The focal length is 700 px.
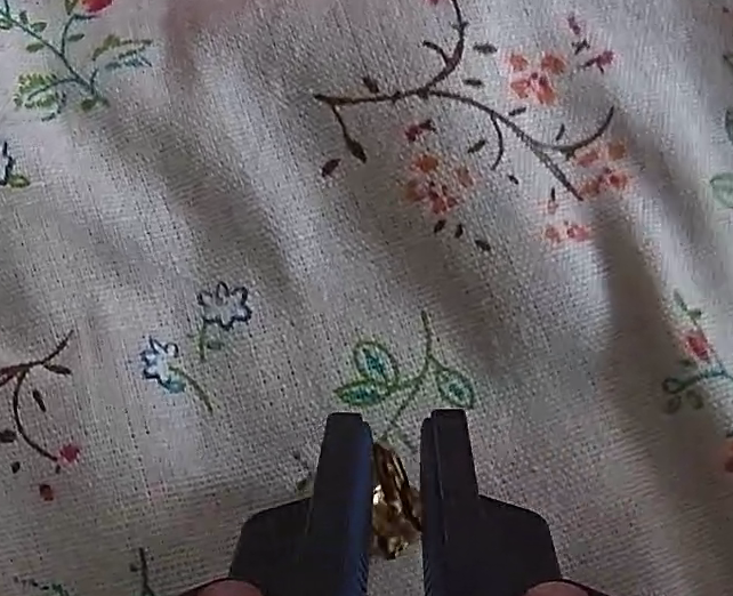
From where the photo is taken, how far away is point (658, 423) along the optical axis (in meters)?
0.13

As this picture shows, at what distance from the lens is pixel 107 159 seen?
14.3cm

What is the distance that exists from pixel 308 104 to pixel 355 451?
0.07m

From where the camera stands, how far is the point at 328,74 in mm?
144

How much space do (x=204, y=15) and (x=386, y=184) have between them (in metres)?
0.05

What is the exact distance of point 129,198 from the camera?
0.14 meters

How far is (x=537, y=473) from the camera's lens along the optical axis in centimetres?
13.3

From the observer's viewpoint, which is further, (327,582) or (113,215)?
(113,215)

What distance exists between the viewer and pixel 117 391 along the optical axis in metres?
0.13

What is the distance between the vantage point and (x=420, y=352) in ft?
0.45

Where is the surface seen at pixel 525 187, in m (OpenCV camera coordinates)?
(0.027, -0.019, 0.140)

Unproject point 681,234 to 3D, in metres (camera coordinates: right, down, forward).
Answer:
(0.055, -0.010, 0.139)

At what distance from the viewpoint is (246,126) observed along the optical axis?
14.3 centimetres

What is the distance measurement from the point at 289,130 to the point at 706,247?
76 mm

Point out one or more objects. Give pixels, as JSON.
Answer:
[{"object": "small gold earring", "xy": [392, 502]}]

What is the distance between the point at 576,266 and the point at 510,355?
0.061 ft

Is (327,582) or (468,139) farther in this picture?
(468,139)
